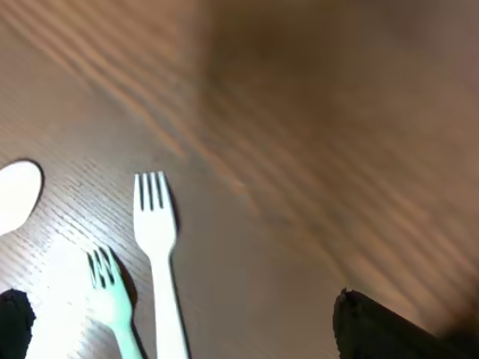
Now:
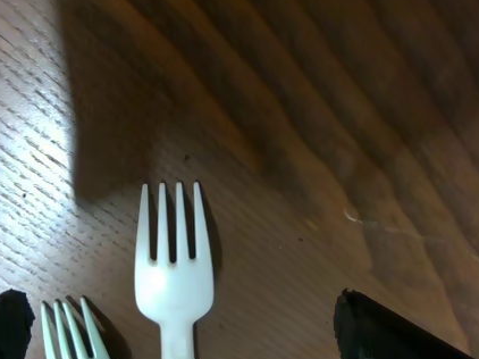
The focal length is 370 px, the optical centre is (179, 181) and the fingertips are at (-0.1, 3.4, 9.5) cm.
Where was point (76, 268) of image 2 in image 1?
[105, 228]
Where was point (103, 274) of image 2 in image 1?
[119, 230]
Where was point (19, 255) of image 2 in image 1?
[76, 221]
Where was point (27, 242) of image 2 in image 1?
[80, 213]
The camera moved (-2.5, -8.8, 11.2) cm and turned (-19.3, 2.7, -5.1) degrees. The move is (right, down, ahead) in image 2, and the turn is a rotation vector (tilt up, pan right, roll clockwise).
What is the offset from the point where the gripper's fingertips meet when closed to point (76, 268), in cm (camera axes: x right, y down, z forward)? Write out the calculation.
In image 1: (105, 228)
Lens distortion: small
Corrected for the turn = (105, 228) rotated by (19.3, -2.7, 5.1) degrees = (87, 94)
Shift in y = 94 - 268 = -174 px
Pixels from centre = 94 - 181 = -87 px
Depth = (focal length * move down - pixels from centre * move ahead) / shift = (370 * (-8.8) - (-87) * 11.2) / (-174) = (-3256 - (-974.4)) / (-174) = -2281.6 / (-174) = 13.1 cm
Right of the camera = (x - centre x) * depth / focal length = (76 - 179) * 13.1 / 370 = -3.6 cm
Down from the camera = (y - centre y) * depth / focal length = (268 - 181) * 13.1 / 370 = 3.1 cm
From the fingertips = (right, down, depth) - fingertips = (-3.6, 3.1, 13.1) - (-0.1, 3.4, 9.5) = (-3.5, -0.3, 3.6) cm
Between the fingers? no
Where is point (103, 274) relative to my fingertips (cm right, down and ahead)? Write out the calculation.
In image 1: (119, 230)
Lens distortion: small
Corrected for the turn = (119, 230) rotated by (19.3, -2.7, 5.1) degrees = (101, 97)
Shift in y = 97 - 274 = -177 px
Pixels from centre = 97 - 181 = -84 px
Depth = (focal length * move down - pixels from centre * move ahead) / shift = (370 * (-8.8) - (-84) * 11.2) / (-177) = (-3256 - (-940.8)) / (-177) = -2315.2 / (-177) = 13.1 cm
Right of the camera = (x - centre x) * depth / focal length = (103 - 179) * 13.1 / 370 = -2.7 cm
Down from the camera = (y - centre y) * depth / focal length = (274 - 181) * 13.1 / 370 = 3.3 cm
From the fingertips = (right, down, depth) - fingertips = (-2.7, 3.3, 13.1) - (-0.1, 3.4, 9.5) = (-2.6, -0.1, 3.6) cm
Between the fingers? no
